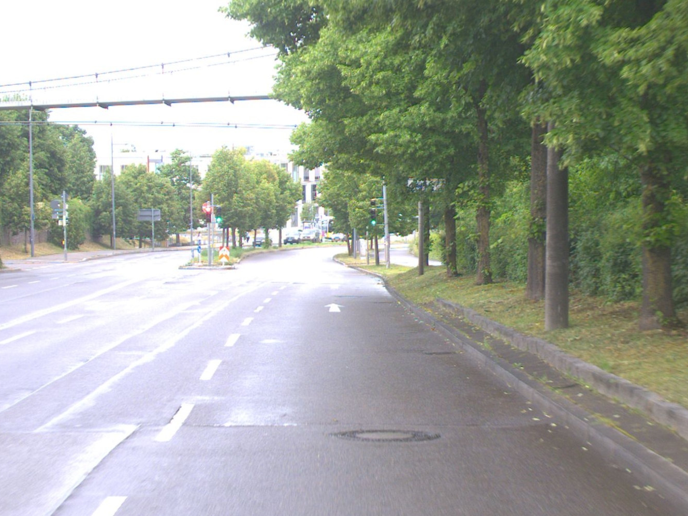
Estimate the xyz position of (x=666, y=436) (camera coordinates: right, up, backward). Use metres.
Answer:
(2.26, -1.25, -12.41)

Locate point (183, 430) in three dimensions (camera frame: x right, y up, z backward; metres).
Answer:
(-1.30, -1.39, -14.40)

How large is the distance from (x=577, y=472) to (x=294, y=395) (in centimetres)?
616

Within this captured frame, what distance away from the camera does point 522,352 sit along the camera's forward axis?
836 inches

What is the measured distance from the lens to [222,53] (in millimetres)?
67092

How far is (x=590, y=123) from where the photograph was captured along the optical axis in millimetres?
16959

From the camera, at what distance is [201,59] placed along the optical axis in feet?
221

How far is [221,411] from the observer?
15949mm

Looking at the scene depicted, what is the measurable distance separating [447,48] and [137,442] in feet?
62.8

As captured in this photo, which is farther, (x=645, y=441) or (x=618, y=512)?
(x=645, y=441)

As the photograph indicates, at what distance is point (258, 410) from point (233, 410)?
0.71 feet

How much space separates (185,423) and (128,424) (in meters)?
0.48

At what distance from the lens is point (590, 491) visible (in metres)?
10.9

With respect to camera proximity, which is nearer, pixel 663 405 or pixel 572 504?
pixel 572 504

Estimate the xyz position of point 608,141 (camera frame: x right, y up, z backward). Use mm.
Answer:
(2599, 1140, -17444)

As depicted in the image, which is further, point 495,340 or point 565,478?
point 495,340

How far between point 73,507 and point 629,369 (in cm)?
741

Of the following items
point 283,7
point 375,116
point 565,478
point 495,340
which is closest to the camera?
point 565,478

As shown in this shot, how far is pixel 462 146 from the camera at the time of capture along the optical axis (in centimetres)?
4523

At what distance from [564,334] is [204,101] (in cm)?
5040

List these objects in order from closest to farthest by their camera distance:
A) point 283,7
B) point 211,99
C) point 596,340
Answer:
point 596,340, point 283,7, point 211,99

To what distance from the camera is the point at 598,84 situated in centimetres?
1945

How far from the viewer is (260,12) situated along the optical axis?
28.9 m
